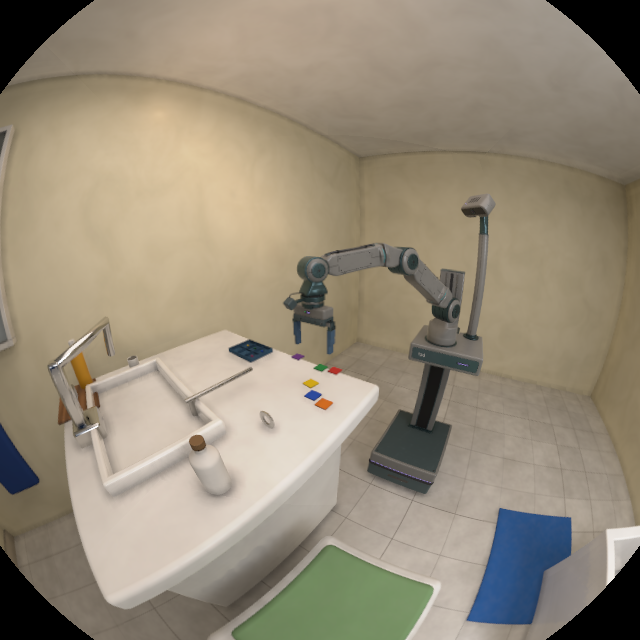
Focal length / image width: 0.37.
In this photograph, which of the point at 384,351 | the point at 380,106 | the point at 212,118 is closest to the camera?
the point at 212,118

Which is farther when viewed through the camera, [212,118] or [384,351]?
[384,351]

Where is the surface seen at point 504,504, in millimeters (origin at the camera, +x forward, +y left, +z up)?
(839, -1182, -1182)

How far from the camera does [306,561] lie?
1.646ft

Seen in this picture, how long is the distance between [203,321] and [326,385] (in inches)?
39.89

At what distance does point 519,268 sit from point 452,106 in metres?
1.762

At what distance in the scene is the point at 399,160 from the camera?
2304mm

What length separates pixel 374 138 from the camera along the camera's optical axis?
1949mm

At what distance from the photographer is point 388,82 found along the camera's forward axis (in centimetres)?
96.0

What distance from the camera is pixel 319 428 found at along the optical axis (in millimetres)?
630

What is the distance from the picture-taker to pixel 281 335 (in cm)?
208.6

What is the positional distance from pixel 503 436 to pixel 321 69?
9.947 ft

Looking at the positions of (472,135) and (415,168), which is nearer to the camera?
(472,135)

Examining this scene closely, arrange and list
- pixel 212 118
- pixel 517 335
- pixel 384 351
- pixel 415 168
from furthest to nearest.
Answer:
pixel 384 351 > pixel 415 168 > pixel 517 335 > pixel 212 118

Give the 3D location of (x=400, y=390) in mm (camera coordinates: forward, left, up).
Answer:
(2227, -816, -715)

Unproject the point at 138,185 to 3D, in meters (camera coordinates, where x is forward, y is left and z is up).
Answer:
(0.868, 0.990, 0.734)

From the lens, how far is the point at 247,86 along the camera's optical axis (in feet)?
3.259

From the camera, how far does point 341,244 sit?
2.611m

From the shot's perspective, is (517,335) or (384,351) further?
(384,351)

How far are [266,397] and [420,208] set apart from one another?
2617mm

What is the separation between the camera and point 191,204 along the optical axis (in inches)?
46.21

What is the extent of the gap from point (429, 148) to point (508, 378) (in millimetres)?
2880

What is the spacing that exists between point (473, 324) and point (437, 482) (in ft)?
3.491
